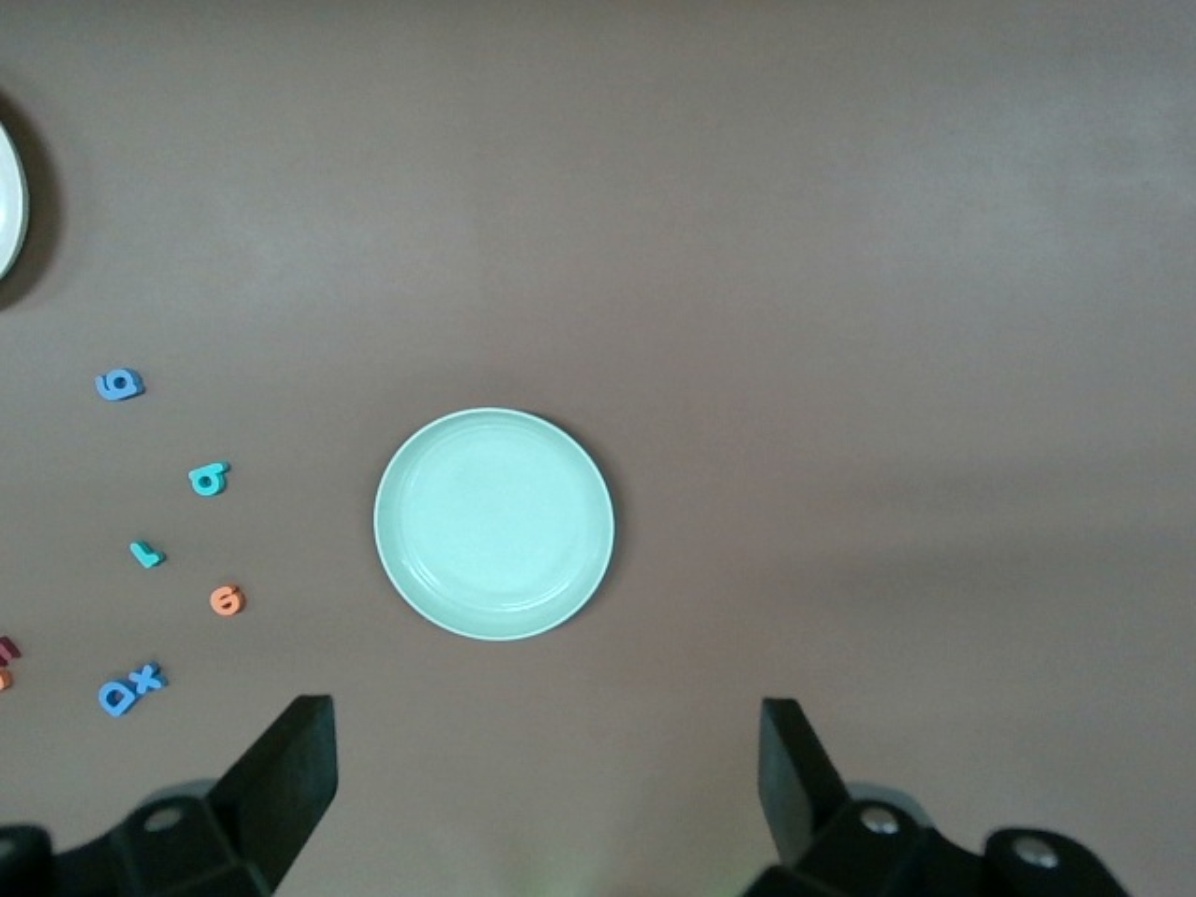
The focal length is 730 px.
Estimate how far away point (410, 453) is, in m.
0.59
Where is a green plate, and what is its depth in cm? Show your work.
Location: (496, 526)
Edge pixels: (374, 524), (615, 524)
Apparent size = 615 - 374 = 241 px
True size ≈ 20.0 cm
Distance = focal length · true size / apparent size = 730 · 20.0 / 241 = 60.6 cm
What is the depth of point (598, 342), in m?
0.59
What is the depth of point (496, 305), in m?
0.59
